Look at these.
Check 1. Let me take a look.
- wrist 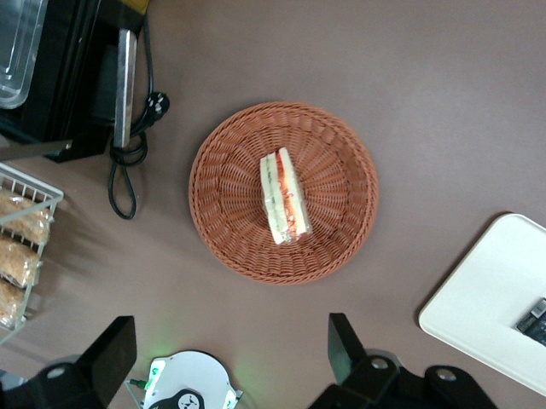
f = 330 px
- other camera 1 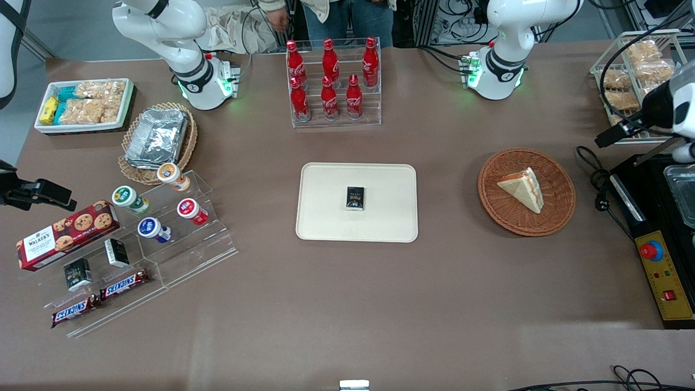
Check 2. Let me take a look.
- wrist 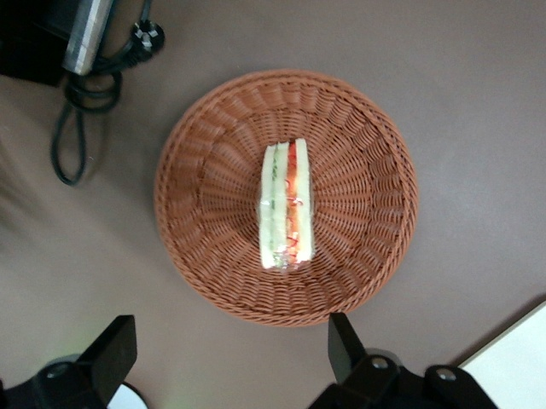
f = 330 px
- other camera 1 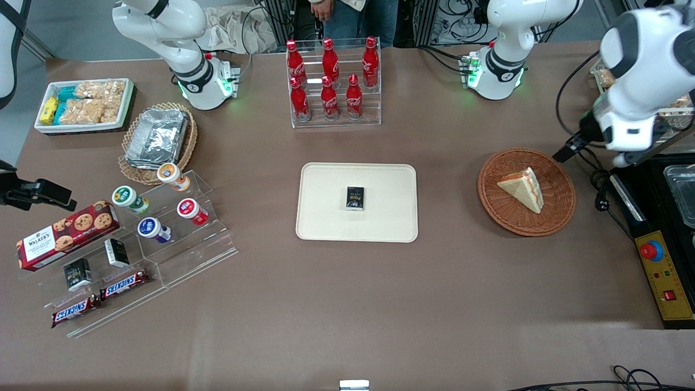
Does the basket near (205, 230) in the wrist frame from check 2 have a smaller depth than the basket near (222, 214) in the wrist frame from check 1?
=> yep
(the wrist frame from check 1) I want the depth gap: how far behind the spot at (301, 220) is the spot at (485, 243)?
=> 11.2 cm
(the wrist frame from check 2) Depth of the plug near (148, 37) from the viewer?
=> 36.5 cm
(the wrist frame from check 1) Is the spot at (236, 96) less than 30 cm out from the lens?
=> nope
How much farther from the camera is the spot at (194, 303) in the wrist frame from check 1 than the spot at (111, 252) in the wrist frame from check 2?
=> 18.7 cm
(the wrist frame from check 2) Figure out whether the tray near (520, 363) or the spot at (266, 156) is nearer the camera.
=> the spot at (266, 156)
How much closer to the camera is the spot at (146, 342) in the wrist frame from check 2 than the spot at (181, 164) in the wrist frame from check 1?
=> 8.3 cm
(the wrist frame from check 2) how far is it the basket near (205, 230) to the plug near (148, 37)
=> 23.2 cm
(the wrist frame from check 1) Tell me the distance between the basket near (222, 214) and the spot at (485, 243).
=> 45.4 cm
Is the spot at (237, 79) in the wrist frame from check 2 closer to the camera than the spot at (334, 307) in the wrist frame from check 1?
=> yep
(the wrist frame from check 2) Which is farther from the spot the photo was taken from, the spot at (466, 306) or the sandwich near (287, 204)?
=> the spot at (466, 306)
